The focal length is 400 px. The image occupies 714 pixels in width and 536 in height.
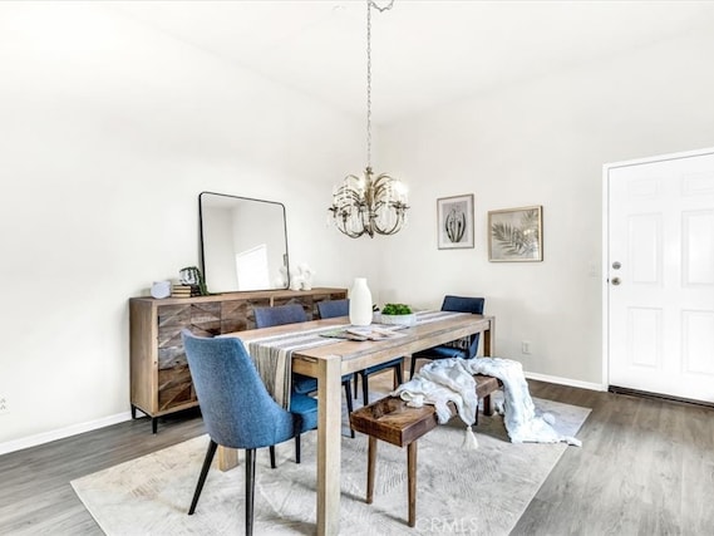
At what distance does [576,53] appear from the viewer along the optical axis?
345 centimetres

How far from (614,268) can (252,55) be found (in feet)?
12.3

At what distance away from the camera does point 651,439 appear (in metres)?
2.52

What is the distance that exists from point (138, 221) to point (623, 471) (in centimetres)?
362

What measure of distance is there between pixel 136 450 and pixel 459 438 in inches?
80.9

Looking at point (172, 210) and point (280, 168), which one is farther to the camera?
point (280, 168)

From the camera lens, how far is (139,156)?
3139mm

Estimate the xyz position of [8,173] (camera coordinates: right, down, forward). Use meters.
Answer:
(-2.17, -0.59, 2.56)

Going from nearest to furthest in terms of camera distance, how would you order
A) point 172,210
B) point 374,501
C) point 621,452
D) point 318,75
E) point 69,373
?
point 374,501 < point 621,452 < point 69,373 < point 172,210 < point 318,75

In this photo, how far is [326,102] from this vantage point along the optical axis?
459 centimetres

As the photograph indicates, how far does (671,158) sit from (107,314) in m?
4.59

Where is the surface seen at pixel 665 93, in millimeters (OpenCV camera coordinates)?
(2582, -1457, 3221)

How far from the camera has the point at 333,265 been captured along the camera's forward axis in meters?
4.73

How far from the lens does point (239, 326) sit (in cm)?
331

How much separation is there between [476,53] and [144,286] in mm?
3406

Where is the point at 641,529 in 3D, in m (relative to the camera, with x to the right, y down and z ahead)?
(1.24, 1.13, 1.68)

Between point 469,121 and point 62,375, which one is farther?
point 469,121

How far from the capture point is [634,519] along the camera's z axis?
5.72ft

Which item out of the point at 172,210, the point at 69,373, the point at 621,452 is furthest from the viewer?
the point at 172,210

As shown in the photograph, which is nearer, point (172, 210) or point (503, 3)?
point (503, 3)

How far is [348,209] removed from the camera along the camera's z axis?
3290mm

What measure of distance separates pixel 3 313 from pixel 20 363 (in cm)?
34

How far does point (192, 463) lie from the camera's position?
2.32 meters
